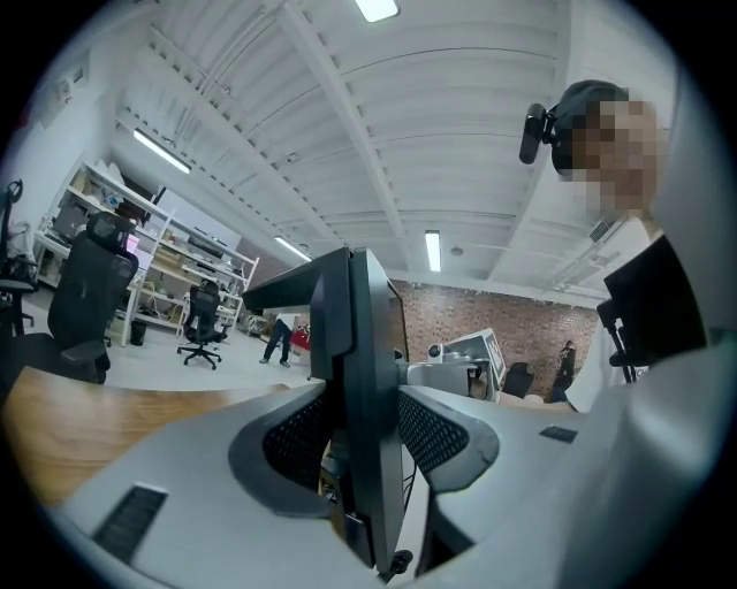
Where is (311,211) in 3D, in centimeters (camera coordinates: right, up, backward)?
(-101.1, 143.6, -285.7)

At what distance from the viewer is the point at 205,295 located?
67.06 inches

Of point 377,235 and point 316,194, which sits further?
point 377,235

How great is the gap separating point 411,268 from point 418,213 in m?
1.54

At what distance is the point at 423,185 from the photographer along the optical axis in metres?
1.90

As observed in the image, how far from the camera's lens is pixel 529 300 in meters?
2.75

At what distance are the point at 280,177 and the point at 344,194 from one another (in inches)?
40.38

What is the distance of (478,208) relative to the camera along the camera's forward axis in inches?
76.27

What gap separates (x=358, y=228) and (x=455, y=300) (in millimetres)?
2414

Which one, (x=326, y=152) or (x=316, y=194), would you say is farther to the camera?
(x=316, y=194)

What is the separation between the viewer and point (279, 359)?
342.3 centimetres

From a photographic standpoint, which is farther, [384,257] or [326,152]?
[384,257]

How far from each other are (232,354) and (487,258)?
4.99 m

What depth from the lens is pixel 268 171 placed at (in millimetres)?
2004

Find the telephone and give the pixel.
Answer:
(354, 345)

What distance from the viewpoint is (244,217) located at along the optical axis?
3296 millimetres

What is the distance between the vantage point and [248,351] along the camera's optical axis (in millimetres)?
3063

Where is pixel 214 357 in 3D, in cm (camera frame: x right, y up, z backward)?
(-237.0, -101.9, -207.5)
